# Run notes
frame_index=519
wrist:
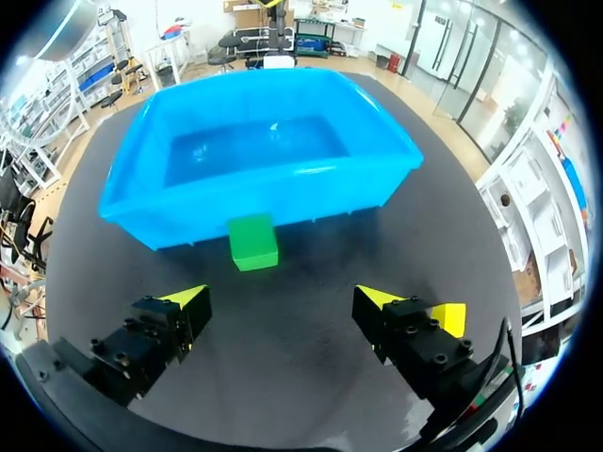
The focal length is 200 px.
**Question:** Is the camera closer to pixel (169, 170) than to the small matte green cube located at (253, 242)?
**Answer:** Nope.

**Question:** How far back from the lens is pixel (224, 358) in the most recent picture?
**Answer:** About 10.9 cm.

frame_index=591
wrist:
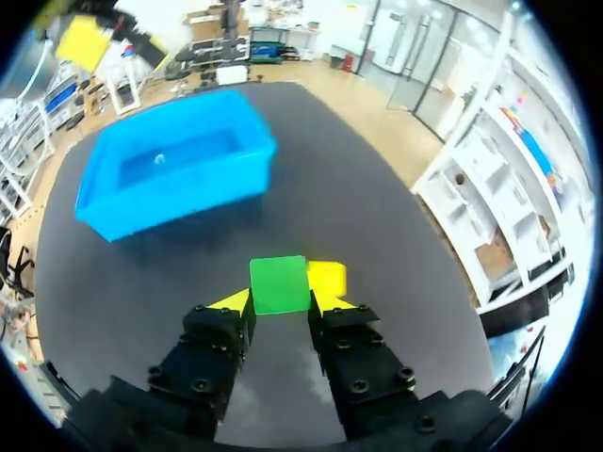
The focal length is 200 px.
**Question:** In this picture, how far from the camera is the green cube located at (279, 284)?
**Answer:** About 10.1 cm.

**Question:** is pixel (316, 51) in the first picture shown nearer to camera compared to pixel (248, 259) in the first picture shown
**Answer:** Nope.

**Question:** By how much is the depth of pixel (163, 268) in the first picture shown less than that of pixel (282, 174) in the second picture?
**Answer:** 12.3 cm.

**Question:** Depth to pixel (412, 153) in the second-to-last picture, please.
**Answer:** About 12.0 cm.

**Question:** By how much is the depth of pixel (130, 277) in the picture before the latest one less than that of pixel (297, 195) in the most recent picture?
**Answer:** 11.6 cm.

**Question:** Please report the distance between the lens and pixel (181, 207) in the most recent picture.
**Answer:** About 19.5 cm.

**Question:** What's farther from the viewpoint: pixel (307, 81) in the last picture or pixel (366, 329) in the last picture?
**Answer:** Pixel (307, 81) in the last picture.

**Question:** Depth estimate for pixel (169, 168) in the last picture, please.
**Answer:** About 24.7 cm.

